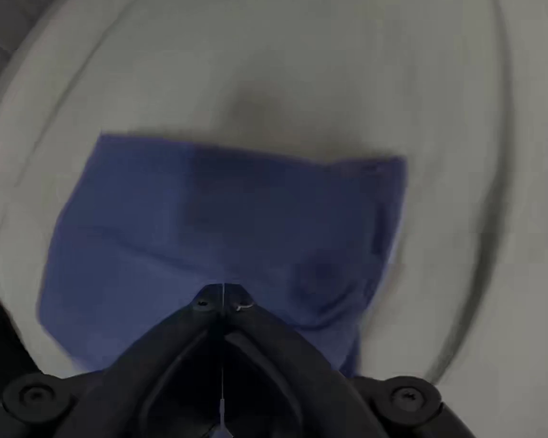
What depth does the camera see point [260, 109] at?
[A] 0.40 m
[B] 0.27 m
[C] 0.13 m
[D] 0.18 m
D

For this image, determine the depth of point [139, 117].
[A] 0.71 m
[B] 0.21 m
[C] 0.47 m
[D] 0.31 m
B

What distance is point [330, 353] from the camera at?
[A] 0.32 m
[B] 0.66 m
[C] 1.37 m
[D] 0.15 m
D

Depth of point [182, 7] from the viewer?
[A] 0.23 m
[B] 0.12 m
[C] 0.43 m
A

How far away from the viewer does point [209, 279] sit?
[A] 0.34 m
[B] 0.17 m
B

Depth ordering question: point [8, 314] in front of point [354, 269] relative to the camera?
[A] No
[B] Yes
A

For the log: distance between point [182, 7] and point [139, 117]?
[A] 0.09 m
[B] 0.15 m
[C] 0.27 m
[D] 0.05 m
B

